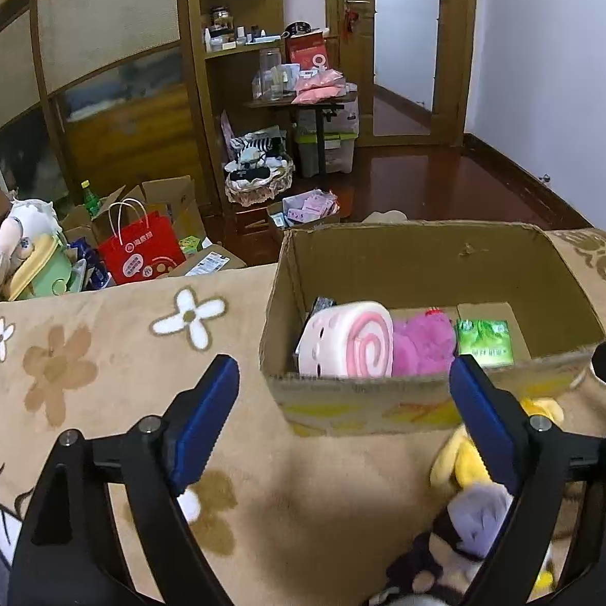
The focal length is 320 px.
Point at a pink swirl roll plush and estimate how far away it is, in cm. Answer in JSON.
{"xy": [349, 340], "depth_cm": 20.8}
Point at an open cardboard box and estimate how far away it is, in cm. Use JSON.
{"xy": [379, 401], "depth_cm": 18.7}
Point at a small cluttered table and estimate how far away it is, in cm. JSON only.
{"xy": [281, 101], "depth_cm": 95.2}
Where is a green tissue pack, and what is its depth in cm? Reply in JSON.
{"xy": [485, 342], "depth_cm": 26.1}
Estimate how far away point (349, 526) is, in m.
0.18
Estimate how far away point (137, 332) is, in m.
0.32
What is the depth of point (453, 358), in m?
0.27
